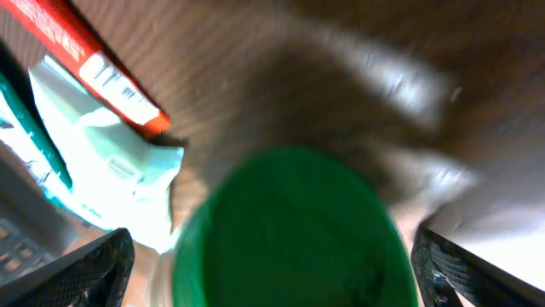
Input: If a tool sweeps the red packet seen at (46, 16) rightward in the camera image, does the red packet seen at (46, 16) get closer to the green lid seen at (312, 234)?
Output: yes
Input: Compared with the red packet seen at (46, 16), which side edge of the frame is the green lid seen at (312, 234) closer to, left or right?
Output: right
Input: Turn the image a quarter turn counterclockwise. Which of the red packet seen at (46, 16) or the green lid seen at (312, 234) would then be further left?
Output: the red packet
